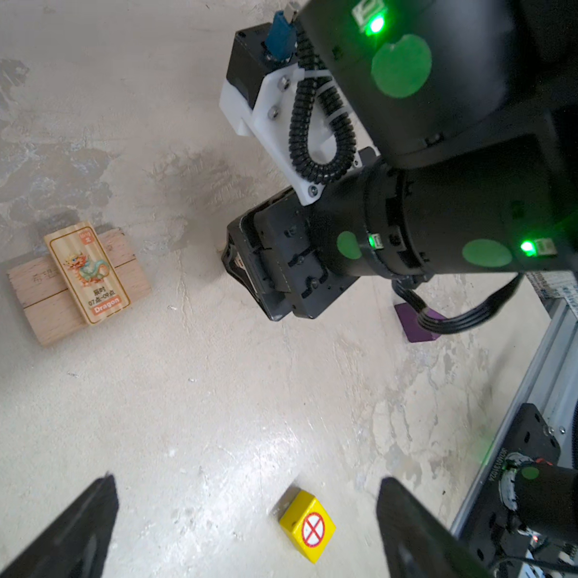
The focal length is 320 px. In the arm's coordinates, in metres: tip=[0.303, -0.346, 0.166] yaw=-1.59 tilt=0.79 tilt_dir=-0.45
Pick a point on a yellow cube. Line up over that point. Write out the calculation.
Yellow cube: pixel (306, 522)
Spot straight below the gripper: (159, 403)
Offset right in the image ≈ 0.107 m
Offset up in the image ≈ -0.080 m
Image right, in the arm's axes = (cos(yaw), sin(yaw)) = (cos(-1.59), sin(-1.59)) = (-0.019, -1.000)
Image up, in the arm's axes = (-sin(yaw), cos(yaw)) = (1.000, -0.019)
Move = offset right * image right + offset up * image up = 0.107 * (-0.019, -1.000) + (-0.080) * (1.000, -0.019) = (-0.082, -0.105) m
New position = tip + move = (0.303, -0.346) + (-0.082, -0.105) = (0.221, -0.451) m
Length of the move = sqrt((-0.082)^2 + (-0.105)^2) = 0.133 m
Lined up to begin with (within 0.02 m)? 0.133 >= 0.02, so no
